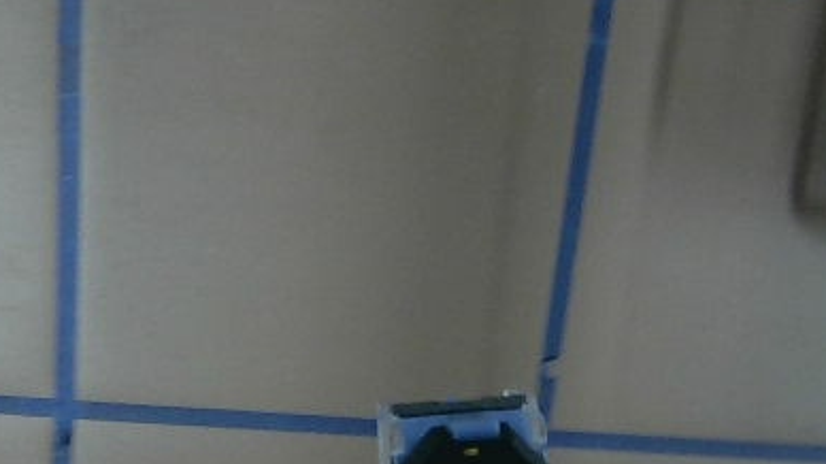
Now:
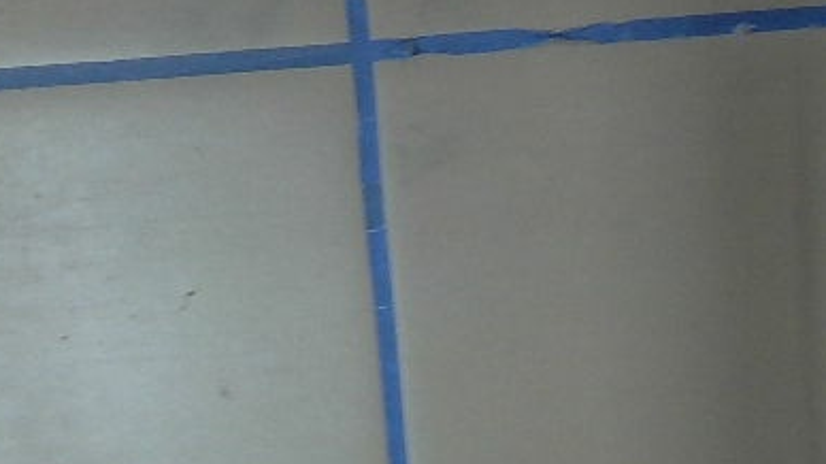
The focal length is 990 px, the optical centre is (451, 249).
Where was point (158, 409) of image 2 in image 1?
out of view
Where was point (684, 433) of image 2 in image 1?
[368, 351]
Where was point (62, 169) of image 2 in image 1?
out of view
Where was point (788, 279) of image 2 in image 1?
[490, 212]
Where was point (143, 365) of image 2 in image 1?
out of view
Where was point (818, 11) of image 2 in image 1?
out of view
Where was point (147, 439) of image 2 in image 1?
out of view
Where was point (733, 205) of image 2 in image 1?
[444, 127]
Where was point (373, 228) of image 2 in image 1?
[66, 91]
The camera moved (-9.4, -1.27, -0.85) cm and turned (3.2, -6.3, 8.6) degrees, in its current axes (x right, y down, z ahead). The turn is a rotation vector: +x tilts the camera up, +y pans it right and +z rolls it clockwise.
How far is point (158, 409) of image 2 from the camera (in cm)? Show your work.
In image 1: out of view, so can't triangulate
Depth ≈ 49.6 cm
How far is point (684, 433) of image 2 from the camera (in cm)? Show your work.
In image 1: (368, 351)
Lens distortion: small
Corrected for the turn = (368, 351) rotated by (-3.2, 6.3, -8.6) degrees = (497, 410)
Parallax in x = 497 - 684 = -187 px
Pixels from centre = 497 - 451 = 46 px
Depth = (focal length × move right - pixels from centre × move ahead) / parallax = (990 × (-9.4) - 46 × (-0.85)) / (-187) = (-9306 - (-39.1)) / (-187) = -9266.9 / (-187) = 49.6 cm
